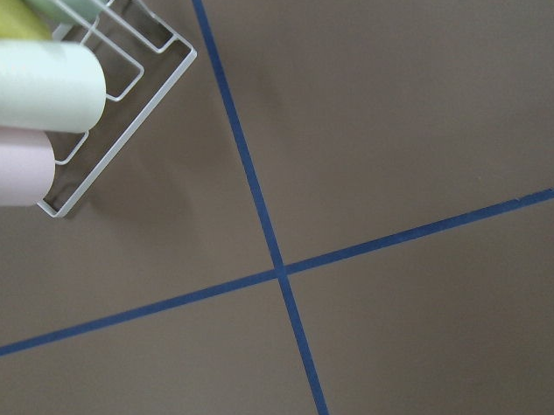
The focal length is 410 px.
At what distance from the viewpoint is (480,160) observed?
1.248ft

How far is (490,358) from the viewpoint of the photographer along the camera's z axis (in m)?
0.38

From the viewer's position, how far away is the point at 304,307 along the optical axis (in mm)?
396

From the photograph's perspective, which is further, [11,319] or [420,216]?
[11,319]

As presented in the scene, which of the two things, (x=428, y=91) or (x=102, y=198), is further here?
(x=102, y=198)

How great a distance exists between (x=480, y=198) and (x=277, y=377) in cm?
25.9

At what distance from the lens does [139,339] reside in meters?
0.41

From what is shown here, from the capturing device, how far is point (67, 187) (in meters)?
0.42

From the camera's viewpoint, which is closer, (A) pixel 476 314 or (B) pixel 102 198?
(A) pixel 476 314

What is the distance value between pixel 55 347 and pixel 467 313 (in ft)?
1.36

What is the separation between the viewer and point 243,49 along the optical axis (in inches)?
16.00

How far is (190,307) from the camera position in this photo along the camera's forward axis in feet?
1.34

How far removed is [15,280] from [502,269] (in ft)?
1.61

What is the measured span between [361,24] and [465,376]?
35.0 centimetres

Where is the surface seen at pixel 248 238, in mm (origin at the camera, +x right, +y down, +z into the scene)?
(-29, 30, 403)

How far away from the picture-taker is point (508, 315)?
1.233 feet

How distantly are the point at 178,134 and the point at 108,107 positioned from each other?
78 mm

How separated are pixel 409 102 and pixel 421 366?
251 mm

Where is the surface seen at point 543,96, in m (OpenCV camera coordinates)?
(0.247, -0.103, 0.375)

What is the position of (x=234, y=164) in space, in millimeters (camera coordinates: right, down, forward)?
(-42, -43, 406)

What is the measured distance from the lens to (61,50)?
313 mm
